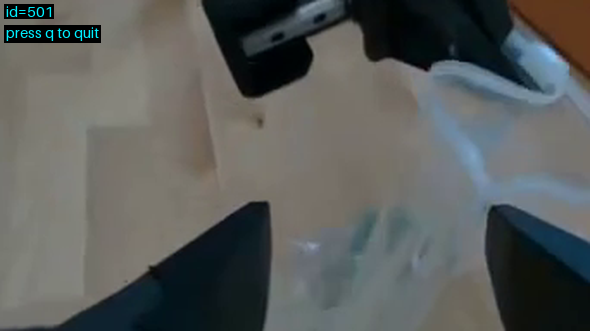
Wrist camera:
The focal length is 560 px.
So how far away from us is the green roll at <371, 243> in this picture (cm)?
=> 36.9 cm.
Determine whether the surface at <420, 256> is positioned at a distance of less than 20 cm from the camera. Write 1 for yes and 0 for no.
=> 0
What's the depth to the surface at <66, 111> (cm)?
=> 41.9 cm.
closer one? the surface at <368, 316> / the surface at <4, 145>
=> The surface at <368, 316>.
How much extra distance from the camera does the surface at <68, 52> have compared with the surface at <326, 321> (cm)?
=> 13.3 cm.
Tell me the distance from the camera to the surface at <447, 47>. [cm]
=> 21.6 cm.
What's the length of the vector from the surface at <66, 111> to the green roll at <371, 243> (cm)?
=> 24.2 cm.
